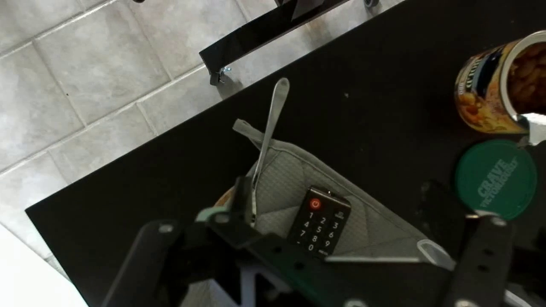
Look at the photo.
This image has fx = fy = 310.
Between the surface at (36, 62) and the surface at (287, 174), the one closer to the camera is the surface at (287, 174).
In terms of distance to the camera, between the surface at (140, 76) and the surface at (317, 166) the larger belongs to the surface at (140, 76).
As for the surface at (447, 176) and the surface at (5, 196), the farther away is the surface at (5, 196).
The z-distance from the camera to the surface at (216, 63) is 87.7 centimeters.
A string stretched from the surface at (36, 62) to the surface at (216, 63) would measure 57.0 centimeters.
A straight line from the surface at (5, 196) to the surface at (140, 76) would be 56.3 centimeters long.
